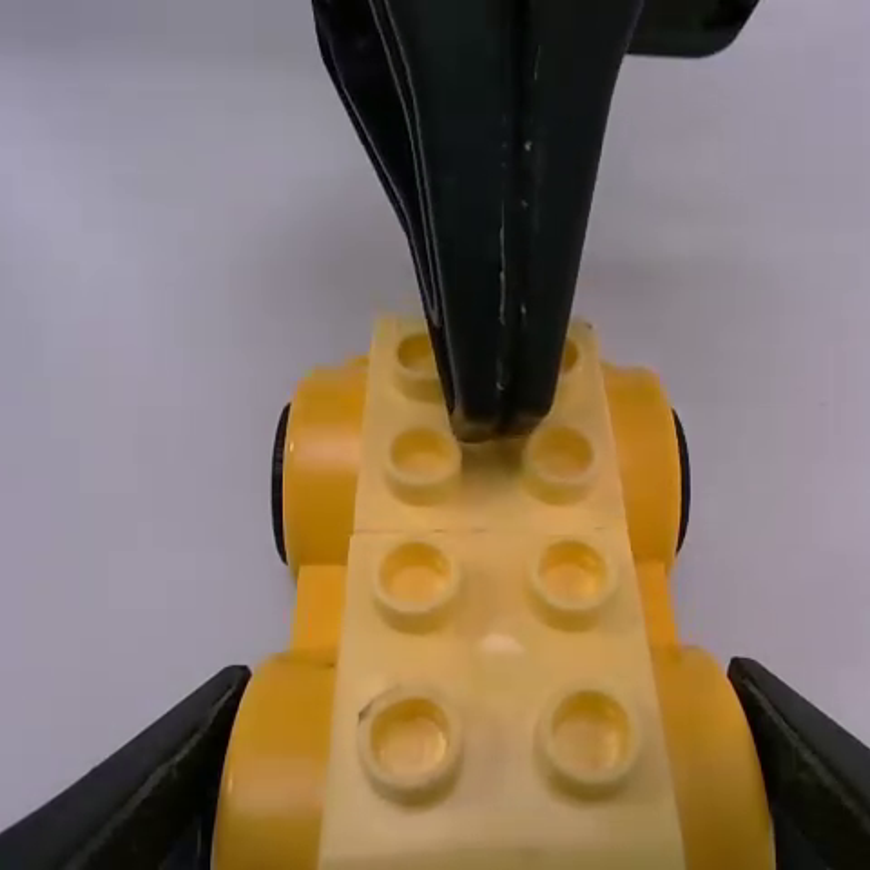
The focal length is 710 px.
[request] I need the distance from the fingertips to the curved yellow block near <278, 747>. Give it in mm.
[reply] 33 millimeters
